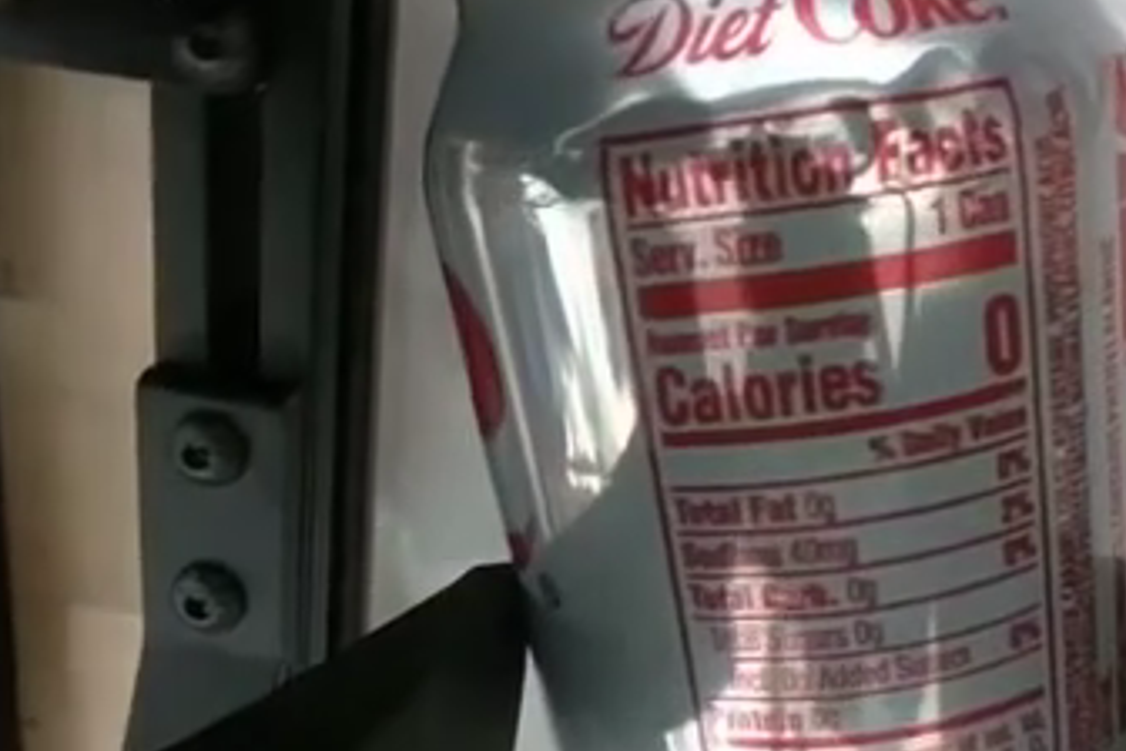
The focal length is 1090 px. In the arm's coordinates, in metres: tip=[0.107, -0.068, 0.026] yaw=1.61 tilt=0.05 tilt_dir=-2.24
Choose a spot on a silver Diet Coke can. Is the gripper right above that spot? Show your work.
Silver Diet Coke can: pixel (809, 444)
Spot straight below the gripper: (817, 610)
Offset right in the picture ~ -0.002 m
Offset up in the picture ~ 0.026 m
Picture right, in the arm's axes = (cos(yaw), sin(yaw)) = (cos(1.61), sin(1.61)) = (-0.039, 0.999)
Picture up, in the arm's axes = (-sin(yaw), cos(yaw)) = (-0.999, -0.039)
Move = offset right * picture right + offset up * picture up = -0.002 * (-0.039, 0.999) + 0.026 * (-0.999, -0.039) = (-0.026, -0.003) m
New position = tip + move = (0.107, -0.068) + (-0.026, -0.003) = (0.081, -0.071) m
Distance to move = sqrt((-0.026)**2 + (-0.003)**2) = 0.026 m
Lined up (within 0.02 m)? 0.026 >= 0.02, so no
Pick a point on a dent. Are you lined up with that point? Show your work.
Dent: pixel (514, 390)
Spot straight below the gripper: (817, 610)
Offset right in the picture ~ -0.025 m
Offset up in the picture ~ 0.028 m
Picture right, in the arm's axes = (cos(yaw), sin(yaw)) = (cos(1.61), sin(1.61)) = (-0.039, 0.999)
Picture up, in the arm's axes = (-sin(yaw), cos(yaw)) = (-0.999, -0.039)
Move = offset right * picture right + offset up * picture up = -0.025 * (-0.039, 0.999) + 0.028 * (-0.999, -0.039) = (-0.027, -0.026) m
New position = tip + move = (0.107, -0.068) + (-0.027, -0.026) = (0.080, -0.094) m
Distance to move = sqrt((-0.027)**2 + (-0.026)**2) = 0.037 m
Lined up (within 0.02 m)? 0.037 >= 0.02, so no
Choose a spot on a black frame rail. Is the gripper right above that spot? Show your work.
Black frame rail: pixel (256, 310)
Spot straight below the gripper: (817, 610)
Offset right in the picture ~ -0.064 m
Offset up in the picture ~ 0.027 m
Picture right, in the arm's axes = (cos(yaw), sin(yaw)) = (cos(1.61), sin(1.61)) = (-0.039, 0.999)
Picture up, in the arm's axes = (-sin(yaw), cos(yaw)) = (-0.999, -0.039)
Move = offset right * picture right + offset up * picture up = -0.064 * (-0.039, 0.999) + 0.027 * (-0.999, -0.039) = (-0.024, -0.065) m
New position = tip + move = (0.107, -0.068) + (-0.024, -0.065) = (0.083, -0.133) m
Distance to move = sqrt((-0.024)**2 + (-0.065)**2) = 0.069 m
Lined up (within 0.02 m)? 0.069 >= 0.02, so no
